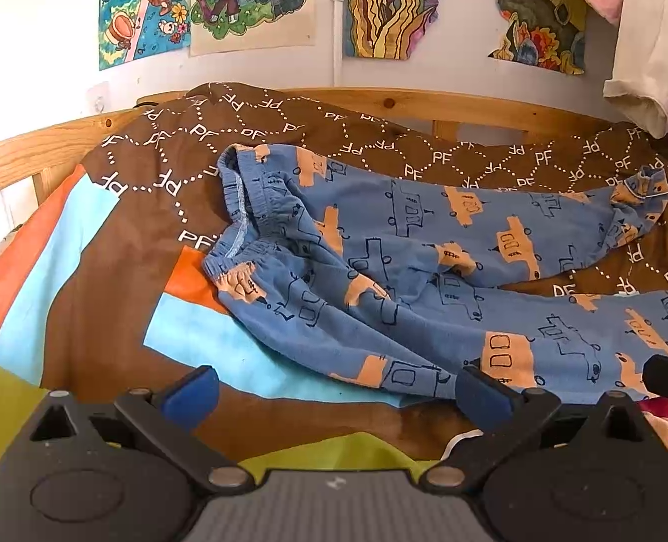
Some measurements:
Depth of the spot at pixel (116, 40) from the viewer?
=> 24.1 inches
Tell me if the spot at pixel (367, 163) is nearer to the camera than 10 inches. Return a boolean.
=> false
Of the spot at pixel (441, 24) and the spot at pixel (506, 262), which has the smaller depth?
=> the spot at pixel (506, 262)
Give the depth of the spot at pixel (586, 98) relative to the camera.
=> 24.5 inches
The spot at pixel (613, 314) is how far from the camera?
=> 11.7 inches
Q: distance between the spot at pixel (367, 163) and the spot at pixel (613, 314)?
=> 15.1 inches
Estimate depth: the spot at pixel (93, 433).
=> 2.5 inches
